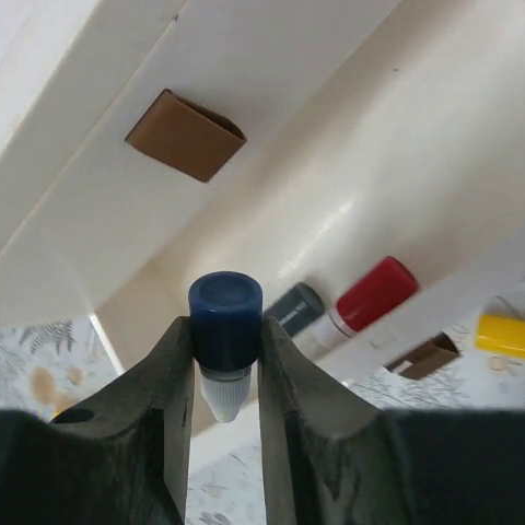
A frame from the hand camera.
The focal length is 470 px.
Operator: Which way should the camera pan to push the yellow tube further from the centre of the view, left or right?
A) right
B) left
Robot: B) left
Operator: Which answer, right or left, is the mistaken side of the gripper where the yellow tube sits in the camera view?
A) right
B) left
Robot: B) left
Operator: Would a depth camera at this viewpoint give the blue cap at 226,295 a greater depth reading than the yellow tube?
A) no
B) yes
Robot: A) no
